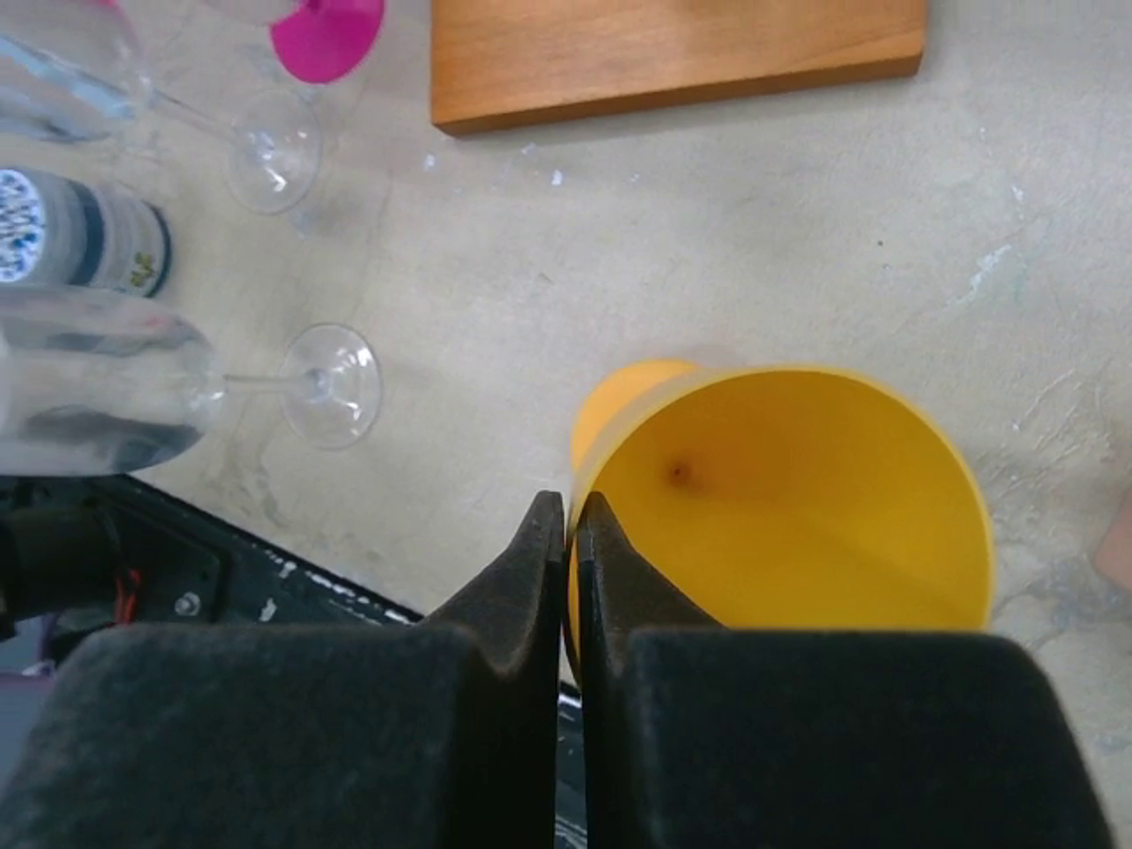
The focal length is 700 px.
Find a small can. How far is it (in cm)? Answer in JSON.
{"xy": [73, 234], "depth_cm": 36.0}
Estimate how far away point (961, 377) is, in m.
0.274
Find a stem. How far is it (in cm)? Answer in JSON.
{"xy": [179, 110], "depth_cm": 40.5}
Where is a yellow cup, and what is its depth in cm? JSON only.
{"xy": [796, 496], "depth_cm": 18.2}
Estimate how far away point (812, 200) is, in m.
0.289
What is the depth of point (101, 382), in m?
0.229
